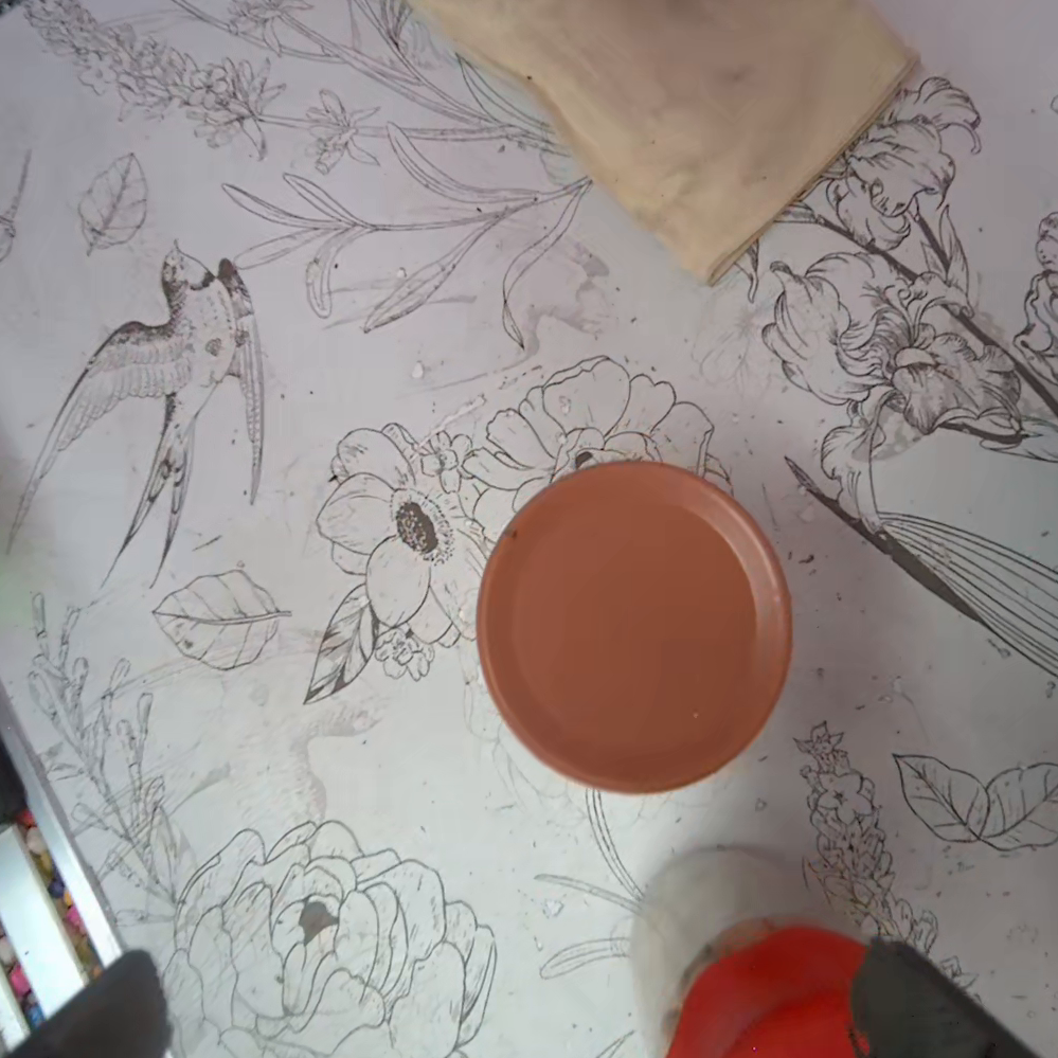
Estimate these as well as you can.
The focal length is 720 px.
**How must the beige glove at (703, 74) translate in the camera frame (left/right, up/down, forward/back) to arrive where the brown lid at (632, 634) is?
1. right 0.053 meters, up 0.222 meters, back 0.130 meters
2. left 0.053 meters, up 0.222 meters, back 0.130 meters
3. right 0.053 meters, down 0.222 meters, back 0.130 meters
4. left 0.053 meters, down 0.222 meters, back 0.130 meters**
4. left 0.053 meters, down 0.222 meters, back 0.130 meters

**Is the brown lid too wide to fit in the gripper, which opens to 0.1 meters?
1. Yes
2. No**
2. No

